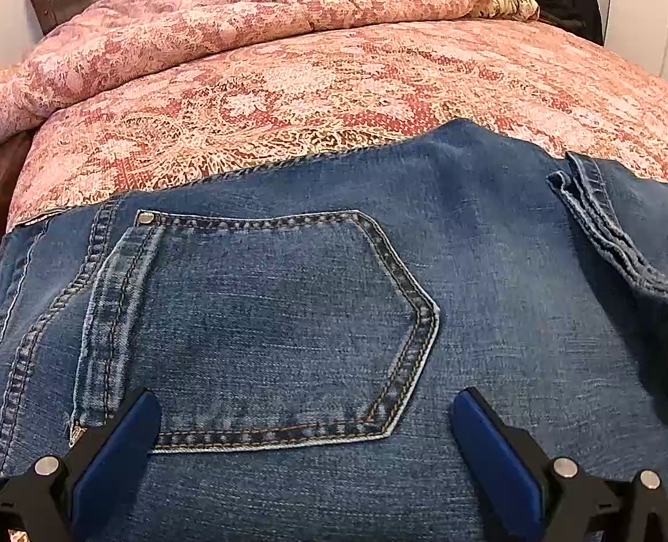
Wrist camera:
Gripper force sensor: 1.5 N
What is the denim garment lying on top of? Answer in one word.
Bed
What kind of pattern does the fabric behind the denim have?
It has a floral pattern in pink and reddish tones.
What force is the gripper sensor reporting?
The gripper force sensor reports 1.5 N.
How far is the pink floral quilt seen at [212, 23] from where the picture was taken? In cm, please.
50.4
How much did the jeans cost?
I can't tell the price of the jeans from a photo.
